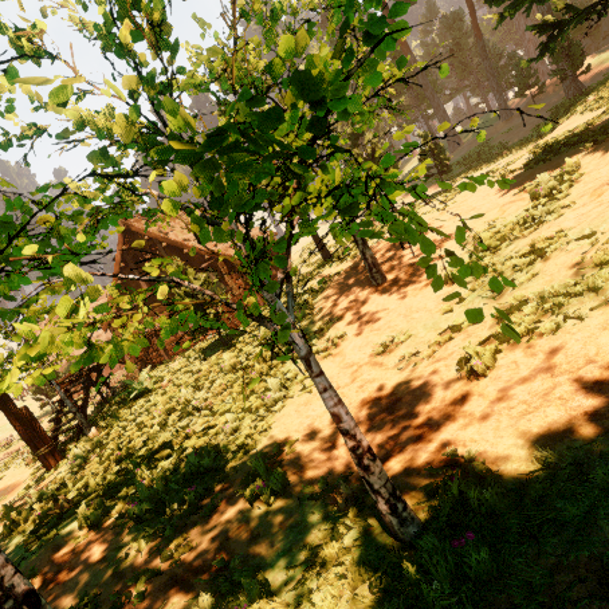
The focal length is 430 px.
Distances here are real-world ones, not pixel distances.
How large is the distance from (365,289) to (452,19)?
162 ft

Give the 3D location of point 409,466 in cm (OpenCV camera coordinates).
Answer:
(122, 190, 498)

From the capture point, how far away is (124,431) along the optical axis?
11.8m

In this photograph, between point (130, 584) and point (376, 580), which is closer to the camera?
point (376, 580)

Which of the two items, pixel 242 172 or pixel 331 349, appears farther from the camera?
pixel 331 349

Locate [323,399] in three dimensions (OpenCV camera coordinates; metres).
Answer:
(0.16, 0.86, 3.81)

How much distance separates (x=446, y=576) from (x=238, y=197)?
314cm

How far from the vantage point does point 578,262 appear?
21.9 ft

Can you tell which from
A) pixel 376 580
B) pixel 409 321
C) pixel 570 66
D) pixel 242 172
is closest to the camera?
pixel 242 172

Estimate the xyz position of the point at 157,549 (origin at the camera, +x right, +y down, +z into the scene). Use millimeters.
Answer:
(-2105, 3503, 5794)

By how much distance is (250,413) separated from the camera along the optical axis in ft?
30.5

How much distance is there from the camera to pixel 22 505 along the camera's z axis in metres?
11.0

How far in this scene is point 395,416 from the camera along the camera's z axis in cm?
634

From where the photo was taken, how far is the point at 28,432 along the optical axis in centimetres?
1270

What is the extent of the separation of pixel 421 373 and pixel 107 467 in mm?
8041

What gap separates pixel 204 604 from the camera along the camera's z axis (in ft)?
14.1

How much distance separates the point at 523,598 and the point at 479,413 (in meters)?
2.47

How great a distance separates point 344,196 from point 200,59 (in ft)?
25.4

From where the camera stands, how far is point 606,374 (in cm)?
447

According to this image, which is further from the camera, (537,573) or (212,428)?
(212,428)

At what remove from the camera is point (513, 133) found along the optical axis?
31.9 meters

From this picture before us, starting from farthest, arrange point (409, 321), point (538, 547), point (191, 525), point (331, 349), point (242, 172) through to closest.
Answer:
point (331, 349) → point (409, 321) → point (191, 525) → point (538, 547) → point (242, 172)

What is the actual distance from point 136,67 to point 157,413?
9.74 meters
